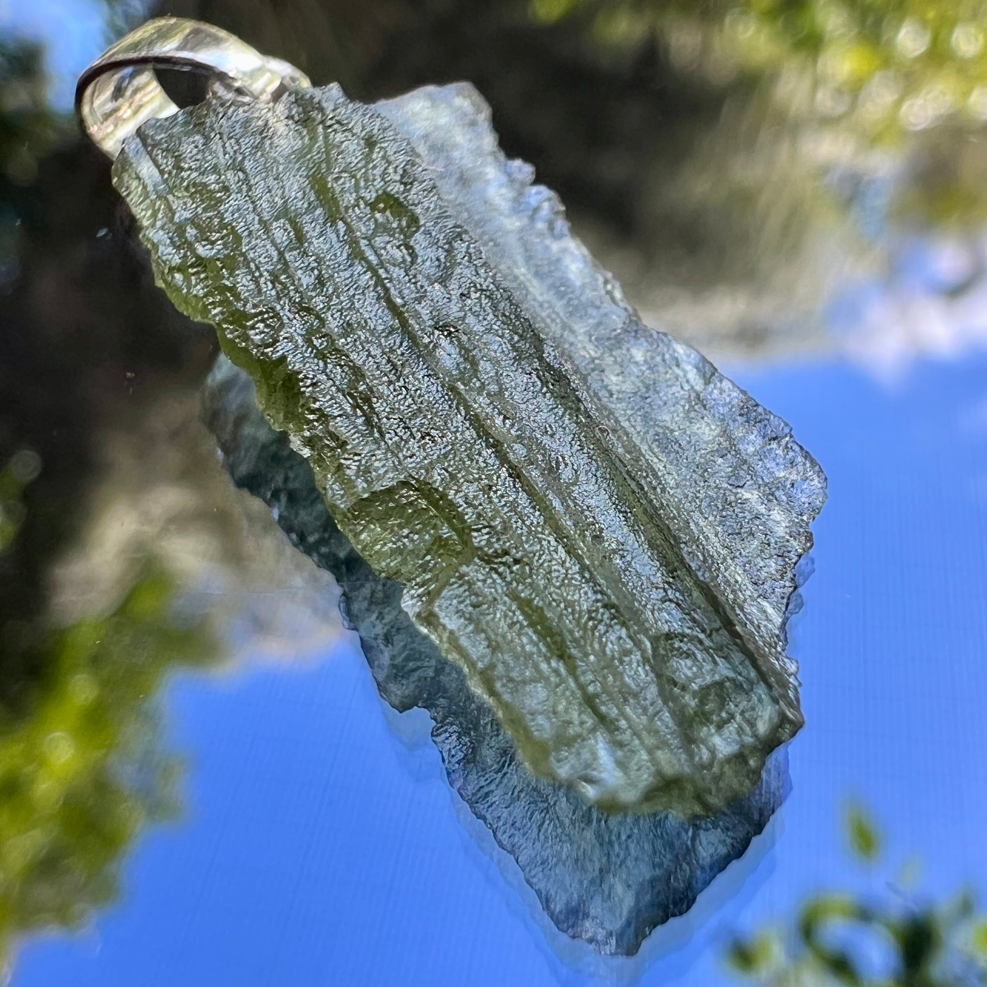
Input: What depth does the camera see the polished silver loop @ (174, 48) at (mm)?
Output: Around 44 mm
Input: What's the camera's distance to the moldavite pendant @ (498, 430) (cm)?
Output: Around 4 cm
